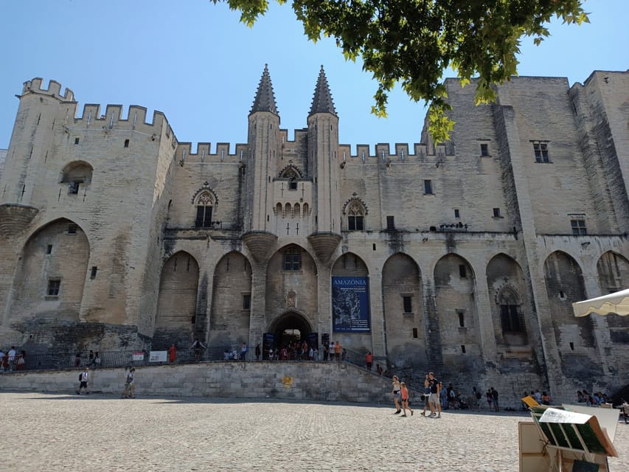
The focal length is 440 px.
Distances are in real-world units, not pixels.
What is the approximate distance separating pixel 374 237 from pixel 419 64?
19.6 m

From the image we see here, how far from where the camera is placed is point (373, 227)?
27.5 m

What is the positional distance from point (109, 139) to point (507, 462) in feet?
84.0

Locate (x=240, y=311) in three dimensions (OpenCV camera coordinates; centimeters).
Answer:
(-418, 429, 2517)

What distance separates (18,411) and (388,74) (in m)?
11.2

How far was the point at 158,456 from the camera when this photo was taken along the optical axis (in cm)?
606

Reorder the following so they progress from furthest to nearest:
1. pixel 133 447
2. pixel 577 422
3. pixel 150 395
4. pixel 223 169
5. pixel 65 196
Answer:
pixel 223 169 > pixel 65 196 > pixel 150 395 > pixel 133 447 > pixel 577 422

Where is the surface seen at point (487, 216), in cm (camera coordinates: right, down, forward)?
(1090, -123, 2803)

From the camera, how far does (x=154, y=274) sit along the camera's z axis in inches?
967

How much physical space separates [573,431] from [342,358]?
61.5 feet

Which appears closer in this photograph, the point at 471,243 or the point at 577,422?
the point at 577,422

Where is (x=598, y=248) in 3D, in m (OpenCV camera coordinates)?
(16.83, 0.76, 26.30)

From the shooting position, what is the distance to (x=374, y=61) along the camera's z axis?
22.8 ft

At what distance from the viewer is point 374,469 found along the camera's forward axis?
223 inches

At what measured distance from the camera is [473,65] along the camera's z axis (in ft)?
20.7

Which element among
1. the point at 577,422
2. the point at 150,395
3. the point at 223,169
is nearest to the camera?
the point at 577,422

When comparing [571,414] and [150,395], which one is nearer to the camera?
[571,414]

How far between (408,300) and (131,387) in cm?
1553

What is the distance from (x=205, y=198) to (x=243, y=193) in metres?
2.46

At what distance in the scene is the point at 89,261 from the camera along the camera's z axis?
2253 centimetres

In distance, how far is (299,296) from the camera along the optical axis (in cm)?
2553

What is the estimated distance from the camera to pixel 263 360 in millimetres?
20344

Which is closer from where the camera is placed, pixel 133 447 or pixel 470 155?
pixel 133 447
